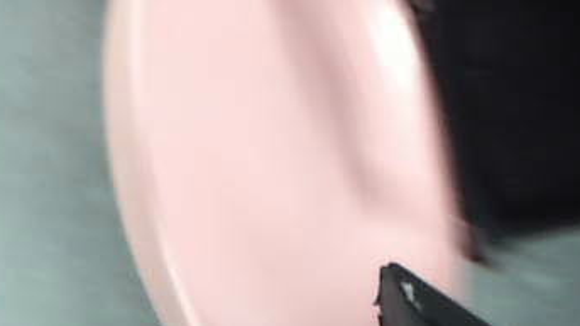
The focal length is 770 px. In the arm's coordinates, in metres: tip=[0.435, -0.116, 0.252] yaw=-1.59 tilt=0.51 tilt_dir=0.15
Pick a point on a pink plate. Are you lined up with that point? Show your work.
Pink plate: at (269, 159)
Spot straight below the gripper: (218, 259)
Error right in the picture ≈ 0.016 m
Error up in the picture ≈ 0.033 m
Picture right, in the arm's axes = (cos(yaw), sin(yaw)) = (cos(-1.59), sin(-1.59)) = (-0.019, -1.000)
Picture up, in the arm's axes = (-sin(yaw), cos(yaw)) = (1.000, -0.019)
Move = error right × picture right + error up × picture up = 0.016 × (-0.019, -1.000) + 0.033 × (1.000, -0.019) = (0.033, -0.017) m
New position = tip + move = (0.435, -0.116) + (0.033, -0.017) = (0.468, -0.133) m
Length of the move = √(0.033² + (-0.017)²) = 0.037 m
Lined up (within 0.02 m)? 0.037 ≥ 0.02, so no
